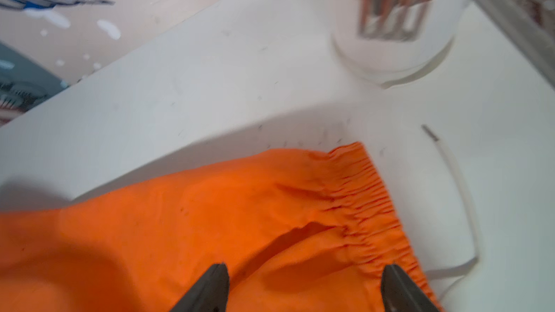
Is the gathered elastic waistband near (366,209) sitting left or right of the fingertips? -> Right
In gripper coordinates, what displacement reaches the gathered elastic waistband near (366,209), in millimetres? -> Right 46 mm; down 32 mm; forward 72 mm
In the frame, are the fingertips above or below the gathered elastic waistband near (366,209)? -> Below
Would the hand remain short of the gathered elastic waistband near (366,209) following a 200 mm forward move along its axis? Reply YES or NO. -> NO
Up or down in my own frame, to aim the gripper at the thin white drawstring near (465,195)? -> Down
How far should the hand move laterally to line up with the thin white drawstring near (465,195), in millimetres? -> Right 135 mm
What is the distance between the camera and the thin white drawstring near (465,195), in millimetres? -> Approx. 198 mm
